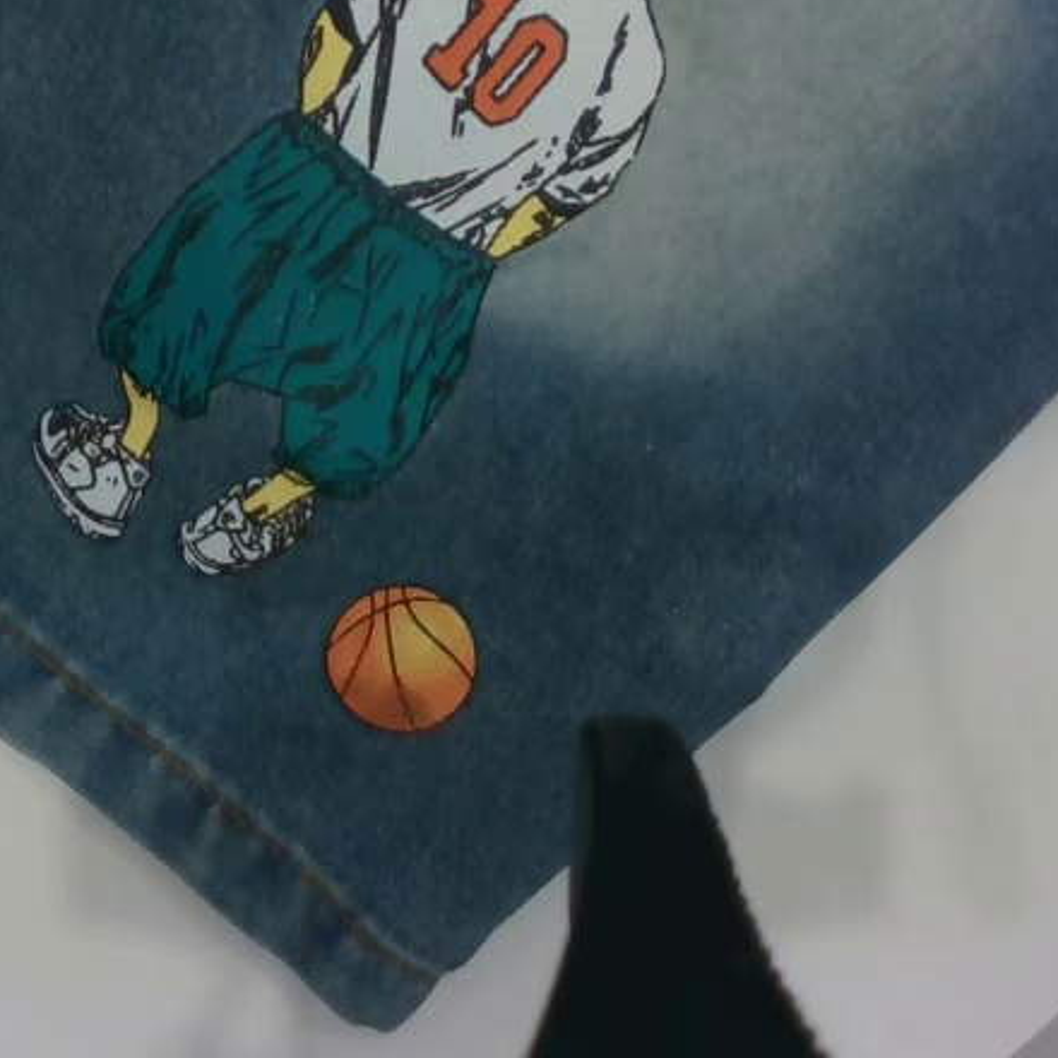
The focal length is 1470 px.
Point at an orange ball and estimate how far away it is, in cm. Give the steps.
Location: (400, 648)
Opposite edges: (352, 607), (455, 710)
Span in the image = √((455 - 352)² + (710 - 607)²) = 146 px
True span ≈ 2.8 cm
Depth = focal length × true span / span in the image = 1470 × 2.8 / 146 = 28.2 cm
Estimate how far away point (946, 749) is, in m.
0.288
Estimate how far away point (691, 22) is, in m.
0.273
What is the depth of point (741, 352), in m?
0.276
